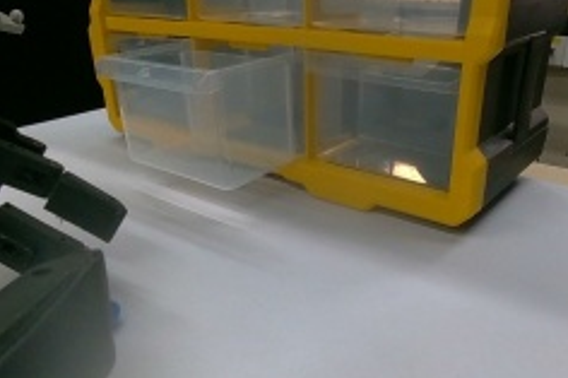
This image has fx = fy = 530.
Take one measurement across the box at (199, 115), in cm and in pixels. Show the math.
Real size ≈ 12.4 cm
Edge pixels: (124, 123), (294, 107)
Size in pixels = √((294 − 124)² + (123 − 107)²) = 171 px
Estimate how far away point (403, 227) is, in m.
0.354
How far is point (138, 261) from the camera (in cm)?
31.8
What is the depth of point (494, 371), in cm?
22.8
